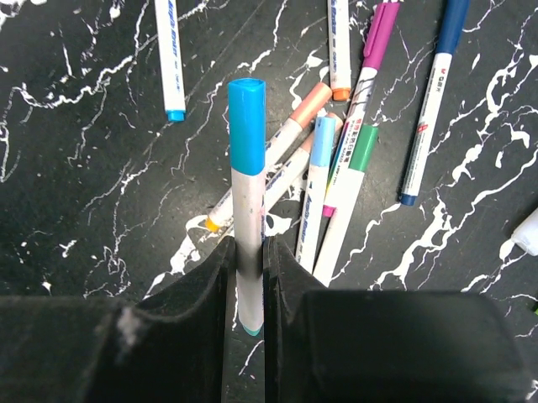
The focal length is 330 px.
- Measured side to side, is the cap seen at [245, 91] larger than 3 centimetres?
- No
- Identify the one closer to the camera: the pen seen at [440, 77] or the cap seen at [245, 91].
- The cap
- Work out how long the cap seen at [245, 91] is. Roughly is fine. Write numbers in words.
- Three centimetres
